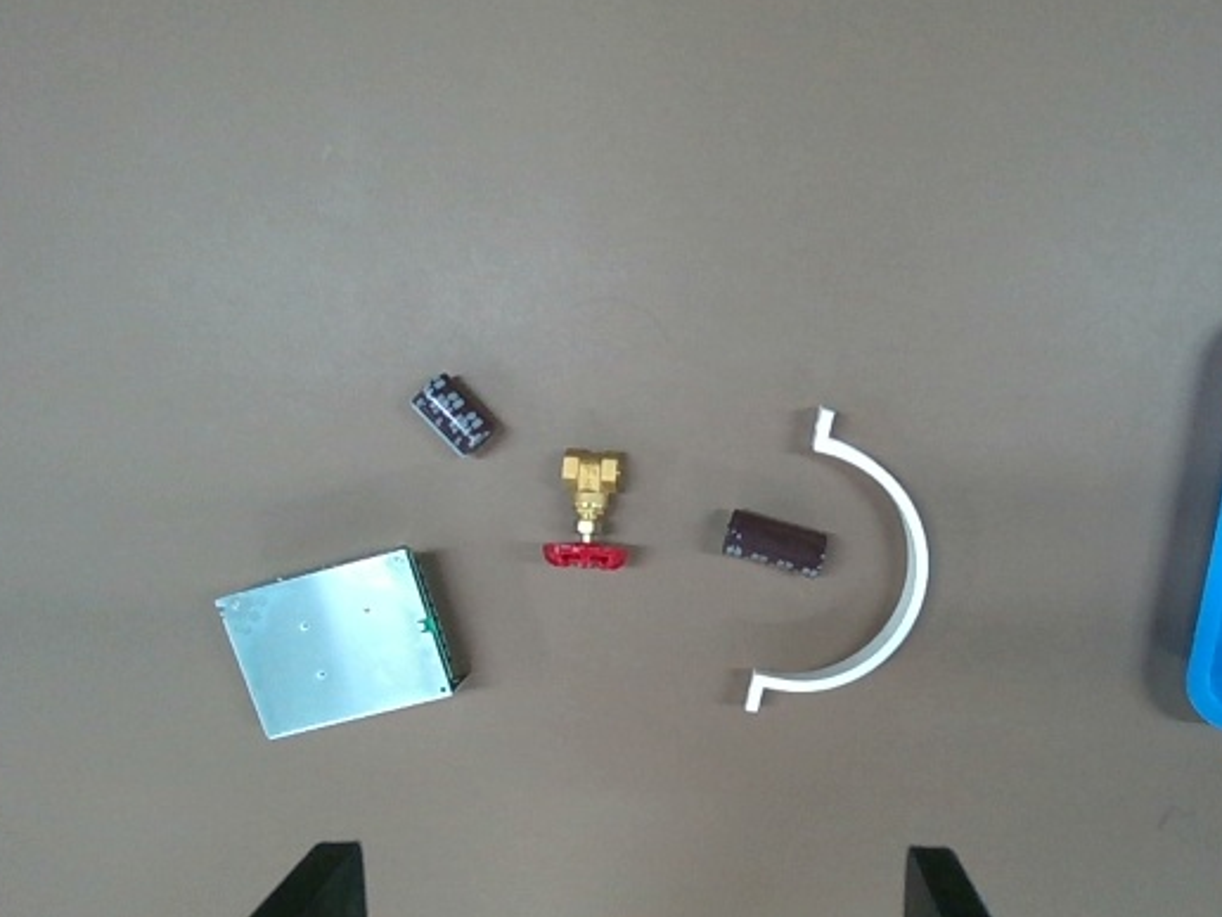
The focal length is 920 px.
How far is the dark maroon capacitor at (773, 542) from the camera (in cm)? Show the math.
Real size ≈ 6.2 cm
Edges: (729, 530), (825, 556)
Apparent size = √((825 - 729)² + (556 - 530)²) = 99 px
Distance = focal length · real size / apparent size = 920 · 6.2 / 99 = 57.6 cm
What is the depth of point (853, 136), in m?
0.546
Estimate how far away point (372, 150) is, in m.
0.557
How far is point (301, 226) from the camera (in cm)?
56.7
